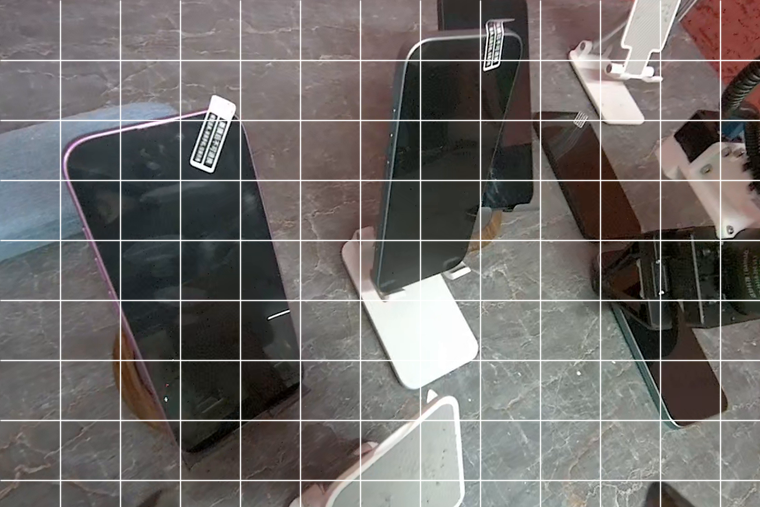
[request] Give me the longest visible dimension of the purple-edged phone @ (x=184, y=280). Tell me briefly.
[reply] Physically, the purple-edged phone @ (x=184, y=280) is about 14.5 cm in length.
